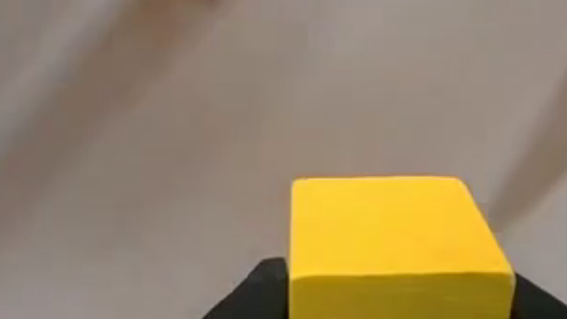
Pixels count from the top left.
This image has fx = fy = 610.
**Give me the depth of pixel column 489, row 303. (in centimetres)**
About 8.1cm

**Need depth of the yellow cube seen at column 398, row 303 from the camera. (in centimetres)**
About 8.0cm

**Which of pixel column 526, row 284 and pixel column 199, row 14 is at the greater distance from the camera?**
Pixel column 199, row 14

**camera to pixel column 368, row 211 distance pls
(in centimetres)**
About 9.7cm

